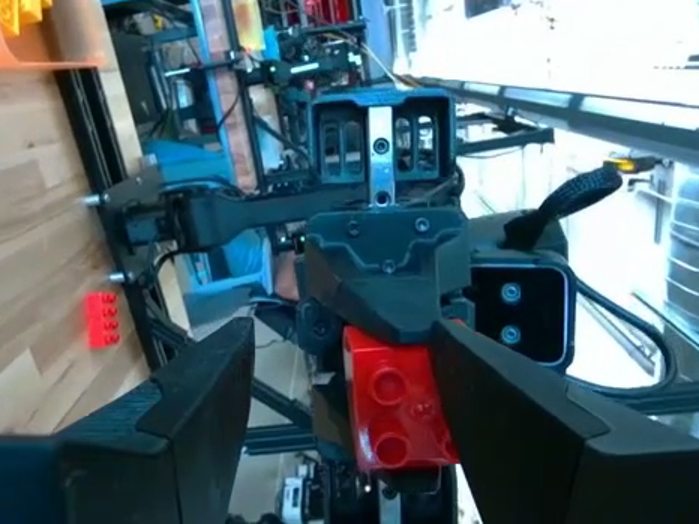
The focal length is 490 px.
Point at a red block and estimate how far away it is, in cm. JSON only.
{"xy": [399, 427], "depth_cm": 12.0}
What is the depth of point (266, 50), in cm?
191.0
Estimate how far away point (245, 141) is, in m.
1.627
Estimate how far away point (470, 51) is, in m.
4.617
